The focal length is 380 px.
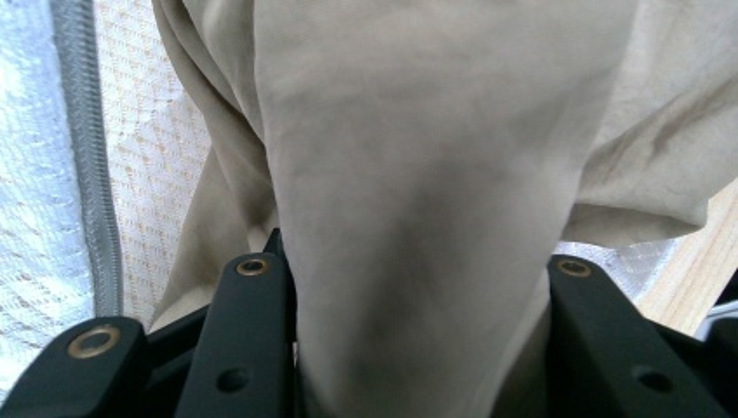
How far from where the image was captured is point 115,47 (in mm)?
140

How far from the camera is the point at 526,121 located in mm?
62

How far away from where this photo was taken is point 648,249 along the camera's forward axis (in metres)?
0.146

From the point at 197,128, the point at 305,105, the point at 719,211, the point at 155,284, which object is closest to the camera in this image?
the point at 305,105

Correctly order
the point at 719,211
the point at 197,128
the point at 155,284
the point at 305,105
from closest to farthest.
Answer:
the point at 305,105
the point at 155,284
the point at 197,128
the point at 719,211

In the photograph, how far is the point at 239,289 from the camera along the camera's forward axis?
0.074 meters

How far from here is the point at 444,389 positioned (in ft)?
0.197

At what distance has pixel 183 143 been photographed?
0.438ft

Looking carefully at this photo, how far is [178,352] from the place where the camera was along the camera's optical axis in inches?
2.83

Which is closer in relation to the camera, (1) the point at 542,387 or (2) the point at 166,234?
(1) the point at 542,387

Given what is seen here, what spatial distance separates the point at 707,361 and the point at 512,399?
1.29 inches

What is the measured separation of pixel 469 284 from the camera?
0.062 meters

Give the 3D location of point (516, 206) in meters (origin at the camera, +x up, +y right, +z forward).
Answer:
(0.000, 0.025, 0.064)

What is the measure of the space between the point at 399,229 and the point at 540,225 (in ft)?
0.087

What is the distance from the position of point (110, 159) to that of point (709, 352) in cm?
15.6

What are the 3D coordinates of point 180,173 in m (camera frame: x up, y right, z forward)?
(0.012, -0.064, 0.129)

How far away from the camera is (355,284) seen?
0.061 metres

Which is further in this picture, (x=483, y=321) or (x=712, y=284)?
(x=712, y=284)

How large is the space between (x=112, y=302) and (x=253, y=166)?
59 millimetres

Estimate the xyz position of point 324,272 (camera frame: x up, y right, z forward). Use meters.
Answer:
(-0.011, -0.007, 0.062)

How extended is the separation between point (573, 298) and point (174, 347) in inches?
3.00

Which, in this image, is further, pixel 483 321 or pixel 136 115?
pixel 136 115
